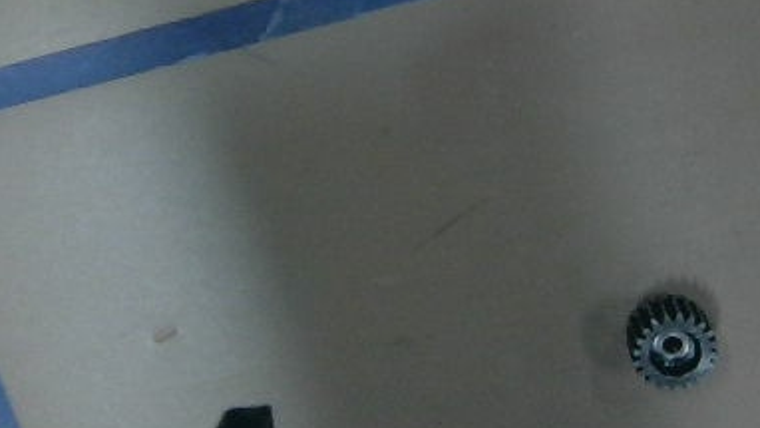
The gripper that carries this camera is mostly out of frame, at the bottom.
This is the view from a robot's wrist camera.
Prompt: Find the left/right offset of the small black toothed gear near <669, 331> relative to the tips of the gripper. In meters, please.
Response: 0.035 m to the right.

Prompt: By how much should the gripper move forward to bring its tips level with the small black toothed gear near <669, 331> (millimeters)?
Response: 74 mm.

